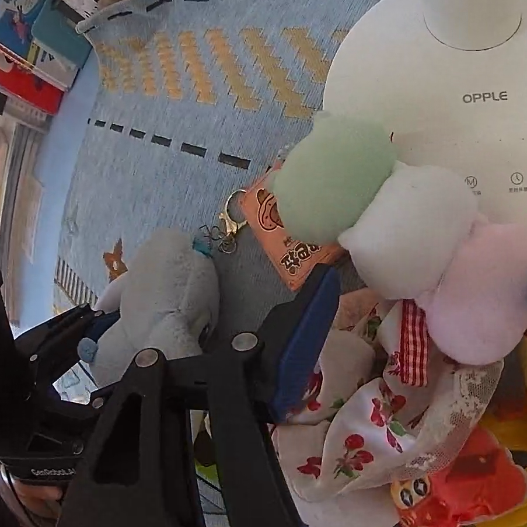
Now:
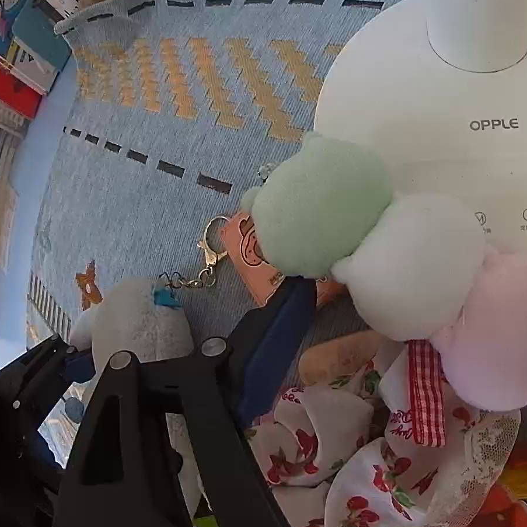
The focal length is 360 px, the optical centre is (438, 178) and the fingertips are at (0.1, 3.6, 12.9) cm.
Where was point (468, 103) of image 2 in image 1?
[461, 78]
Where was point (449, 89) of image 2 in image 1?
[443, 66]
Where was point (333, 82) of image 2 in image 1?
[339, 65]
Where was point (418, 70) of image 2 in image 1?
[415, 50]
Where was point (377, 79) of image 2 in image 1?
[379, 60]
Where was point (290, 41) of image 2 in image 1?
[301, 29]
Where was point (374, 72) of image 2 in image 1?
[377, 53]
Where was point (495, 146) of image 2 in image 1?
[485, 117]
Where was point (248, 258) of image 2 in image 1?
[264, 223]
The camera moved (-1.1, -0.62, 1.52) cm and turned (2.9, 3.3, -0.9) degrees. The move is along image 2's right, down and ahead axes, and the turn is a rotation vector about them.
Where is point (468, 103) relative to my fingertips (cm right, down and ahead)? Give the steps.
Same point in image 1: (461, 78)
Lens distortion: small
With the camera's turn undone = (461, 78) rotated by (-2.9, -3.3, 0.9) degrees = (441, 98)
Parallax in x = 441 - 468 = -27 px
Pixels from centre = 441 - 438 = 3 px
Depth = (focal length * move right - pixels from centre * move ahead) / parallax = (360 * (-1.1) - 3 * 1.52) / (-27) = (-396 - 4.56) / (-27) = -400.56 / (-27) = 14.8 cm
Right of the camera = (x - centre x) * depth / focal length = (468 - 438) * 14.8 / 360 = 1.2 cm
Down from the camera = (y - centre y) * depth / focal length = (103 - 178) * 14.8 / 360 = -3.1 cm
From the fingertips = (right, down, depth) - fingertips = (1.2, -3.1, 14.8) - (0.1, 3.6, 12.9) = (1.1, -6.7, 1.9) cm
Between the fingers? no
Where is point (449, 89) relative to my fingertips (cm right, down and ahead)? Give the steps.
Same point in image 1: (443, 66)
Lens distortion: small
With the camera's turn undone = (443, 66) rotated by (-2.9, -3.3, 0.9) degrees = (424, 86)
Parallax in x = 424 - 449 = -25 px
Pixels from centre = 424 - 438 = -14 px
Depth = (focal length * move right - pixels from centre * move ahead) / parallax = (360 * (-1.1) - (-14) * 1.52) / (-25) = (-396 - (-21.28)) / (-25) = -374.72 / (-25) = 15.0 cm
Right of the camera = (x - centre x) * depth / focal length = (449 - 438) * 15.0 / 360 = 0.5 cm
Down from the camera = (y - centre y) * depth / focal length = (89 - 178) * 15.0 / 360 = -3.7 cm
From the fingertips = (right, down, depth) - fingertips = (0.5, -3.7, 15.0) - (0.1, 3.6, 12.9) = (0.4, -7.3, 2.1) cm
Between the fingers? no
